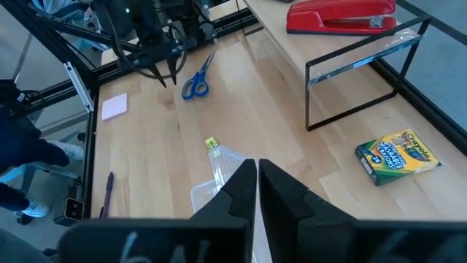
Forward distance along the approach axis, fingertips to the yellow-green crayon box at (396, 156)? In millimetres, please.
266 mm

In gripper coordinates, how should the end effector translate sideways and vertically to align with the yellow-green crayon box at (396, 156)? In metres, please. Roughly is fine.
0.28 m to the right, 0.13 m down

